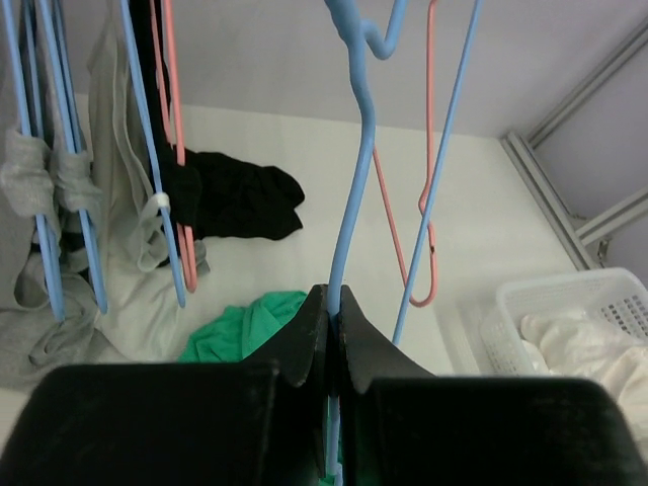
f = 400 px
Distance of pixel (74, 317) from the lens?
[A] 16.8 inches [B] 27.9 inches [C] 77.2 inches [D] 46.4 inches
[A] 16.8 inches
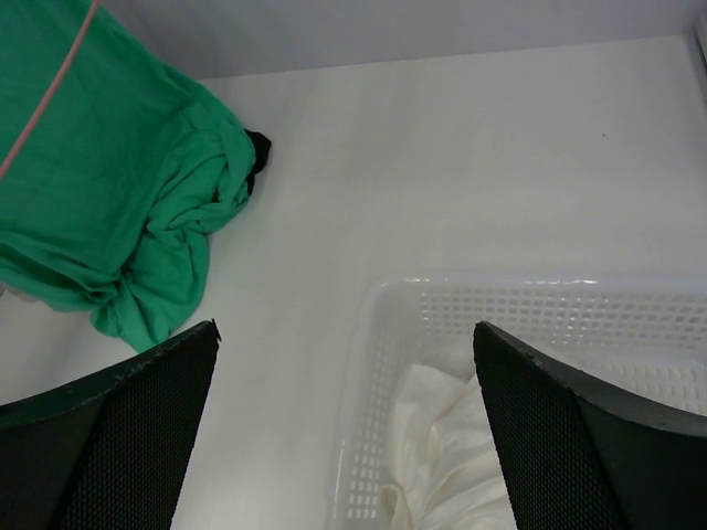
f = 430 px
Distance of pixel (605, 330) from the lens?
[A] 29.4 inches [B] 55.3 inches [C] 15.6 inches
[C] 15.6 inches
